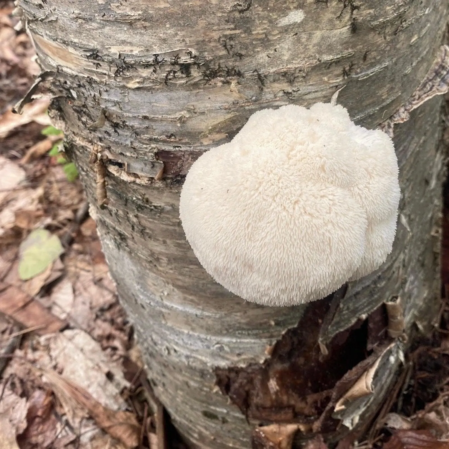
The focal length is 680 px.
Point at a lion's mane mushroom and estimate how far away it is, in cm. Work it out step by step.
Location: (293, 205)
Opposite edges: (190, 245), (395, 162)
Size in pixels = √((395 - 190)² + (245 - 162)²) = 221 px
True size ≈ 15.5 cm
Depth = focal length · true size / size in pixels = 680 · 15.5 / 221 = 47.7 cm
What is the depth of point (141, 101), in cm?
51.8
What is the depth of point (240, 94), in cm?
50.2
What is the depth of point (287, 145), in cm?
47.6
